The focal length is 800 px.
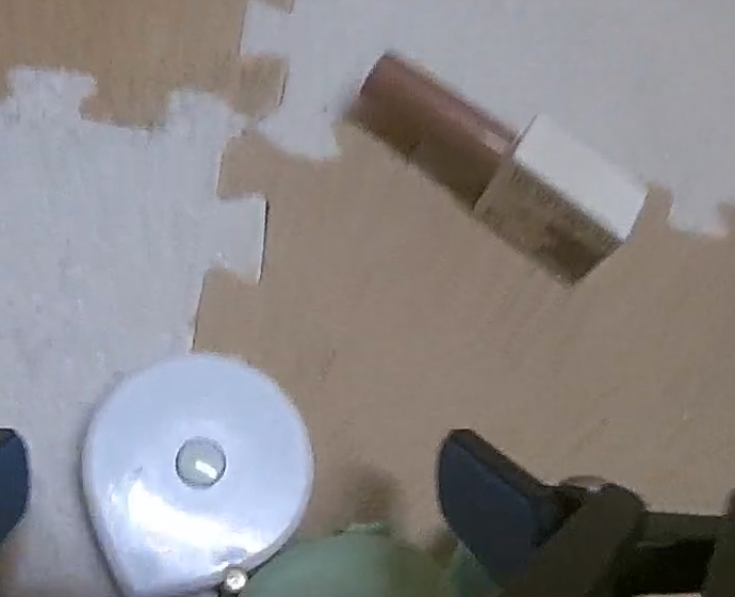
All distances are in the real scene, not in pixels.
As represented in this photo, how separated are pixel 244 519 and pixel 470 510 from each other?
2.27 inches

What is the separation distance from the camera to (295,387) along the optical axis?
0.200 metres

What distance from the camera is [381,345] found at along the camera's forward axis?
211 mm

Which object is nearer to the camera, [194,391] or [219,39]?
[194,391]

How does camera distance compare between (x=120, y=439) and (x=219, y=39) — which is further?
(x=219, y=39)

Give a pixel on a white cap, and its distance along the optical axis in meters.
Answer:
(569, 183), 0.210 meters

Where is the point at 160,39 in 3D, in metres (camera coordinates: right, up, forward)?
(-0.062, 0.080, 0.229)

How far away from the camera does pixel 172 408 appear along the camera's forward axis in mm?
175

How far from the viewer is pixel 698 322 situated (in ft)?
0.802

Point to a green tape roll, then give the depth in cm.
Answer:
(332,592), 16.4 cm

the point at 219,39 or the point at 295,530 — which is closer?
the point at 295,530

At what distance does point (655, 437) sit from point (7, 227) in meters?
0.193

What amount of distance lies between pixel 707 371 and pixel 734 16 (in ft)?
0.584

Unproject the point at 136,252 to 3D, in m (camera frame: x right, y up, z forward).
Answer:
(-0.060, 0.012, 0.202)

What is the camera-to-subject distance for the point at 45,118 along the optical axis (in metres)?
0.208

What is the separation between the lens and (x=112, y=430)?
6.69 inches

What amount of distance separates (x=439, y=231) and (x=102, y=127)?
3.99 inches

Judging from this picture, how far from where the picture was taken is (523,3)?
27.9cm

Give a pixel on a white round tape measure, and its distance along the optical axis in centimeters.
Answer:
[194,473], 17.0 centimeters

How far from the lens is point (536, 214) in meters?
0.220
